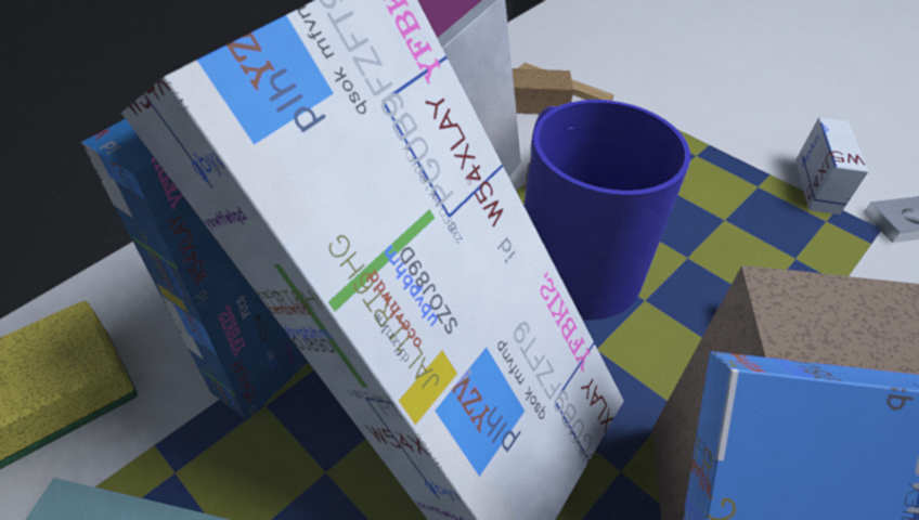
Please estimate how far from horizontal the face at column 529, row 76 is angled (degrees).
0
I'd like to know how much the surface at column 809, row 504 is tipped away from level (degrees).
51
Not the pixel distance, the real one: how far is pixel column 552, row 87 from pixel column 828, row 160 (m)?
0.22
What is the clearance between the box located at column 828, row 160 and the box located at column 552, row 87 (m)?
0.19
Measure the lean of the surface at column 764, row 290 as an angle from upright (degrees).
90
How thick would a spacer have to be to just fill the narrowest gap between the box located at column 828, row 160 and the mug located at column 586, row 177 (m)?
0.16
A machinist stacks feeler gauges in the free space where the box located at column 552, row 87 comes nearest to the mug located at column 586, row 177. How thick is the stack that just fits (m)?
0.12
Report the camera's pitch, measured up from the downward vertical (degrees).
43
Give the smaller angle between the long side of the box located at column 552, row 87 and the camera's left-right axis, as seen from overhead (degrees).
1
